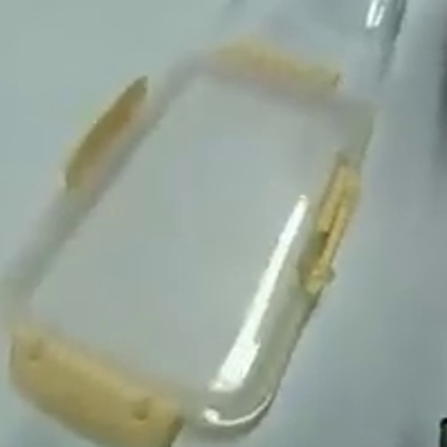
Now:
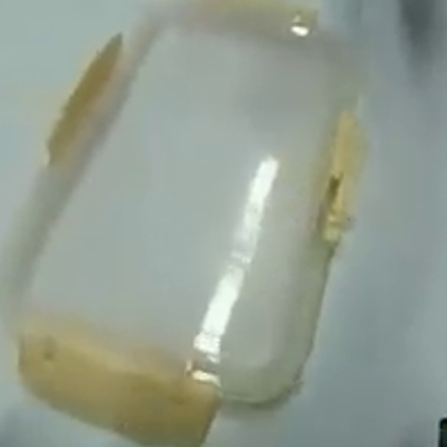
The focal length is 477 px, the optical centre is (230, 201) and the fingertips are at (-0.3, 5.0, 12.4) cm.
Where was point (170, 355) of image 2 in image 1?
[146, 374]
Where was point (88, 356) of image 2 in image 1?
[75, 364]
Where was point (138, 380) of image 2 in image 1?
[111, 394]
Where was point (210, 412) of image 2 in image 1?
[172, 430]
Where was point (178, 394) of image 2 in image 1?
[143, 411]
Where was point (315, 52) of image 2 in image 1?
[334, 112]
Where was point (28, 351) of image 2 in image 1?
[17, 354]
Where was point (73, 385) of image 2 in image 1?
[58, 389]
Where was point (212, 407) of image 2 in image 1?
[174, 426]
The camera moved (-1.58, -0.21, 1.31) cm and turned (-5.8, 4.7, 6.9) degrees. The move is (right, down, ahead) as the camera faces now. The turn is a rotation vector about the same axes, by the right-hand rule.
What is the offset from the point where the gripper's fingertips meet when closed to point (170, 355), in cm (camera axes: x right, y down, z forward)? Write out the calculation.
Same point in image 1: (146, 374)
Lens distortion: significant, but it mostly cancels in the depth
Corrected for the turn = (146, 374) rotated by (5.8, -4.7, -6.9) degrees = (127, 334)
Shift in x = 127 - 170 = -43 px
Pixels from centre = 127 - 230 = -103 px
Depth = (focal length × move right - pixels from centre × move ahead) / shift = (477 × (-1.58) - (-103) × 1.31) / (-43) = (-753.66 - (-134.93)) / (-43) = -618.73 / (-43) = 14.4 cm
Right of the camera ≈ -1.9 cm
Down from the camera ≈ 4.9 cm
From the fingertips = (right, down, depth) - fingertips = (-1.9, 4.9, 14.4) - (-0.3, 5.0, 12.4) = (-1.6, -0.1, 2.0) cm
Between the fingers? no
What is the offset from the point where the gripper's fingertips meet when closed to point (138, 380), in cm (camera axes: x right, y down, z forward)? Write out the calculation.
Same point in image 1: (111, 394)
Lens distortion: significant, but it mostly cancels in the depth
Corrected for the turn = (111, 394) rotated by (5.8, -4.7, -6.9) degrees = (95, 358)
Shift in x = 95 - 138 = -43 px
Pixels from centre = 95 - 230 = -135 px
Depth = (focal length × move right - pixels from centre × move ahead) / shift = (477 × (-1.58) - (-135) × 1.31) / (-43) = (-753.66 - (-176.85)) / (-43) = -576.81 / (-43) = 13.4 cm
Right of the camera ≈ -2.8 cm
Down from the camera ≈ 5.4 cm
From the fingertips = (right, down, depth) - fingertips = (-2.8, 5.4, 13.4) - (-0.3, 5.0, 12.4) = (-2.5, 0.4, 1.0) cm
Between the fingers? maybe
